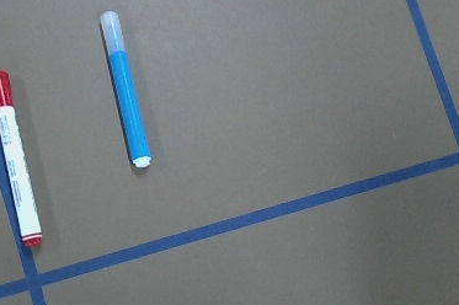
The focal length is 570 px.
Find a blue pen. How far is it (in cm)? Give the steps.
Position in the image: (110, 22)
Edge pixels: (107, 11), (143, 167)
Span in pixels = sqrt((143 - 107)**2 + (167 - 11)**2) = 160 px
Physical span ~ 14.6 cm
Distance from the camera = focal length * physical span / span in pixels = 570 * 14.6 / 160 = 52.0 cm
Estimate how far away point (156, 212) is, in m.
0.508
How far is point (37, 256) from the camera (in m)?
0.493
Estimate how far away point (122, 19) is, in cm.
52.7
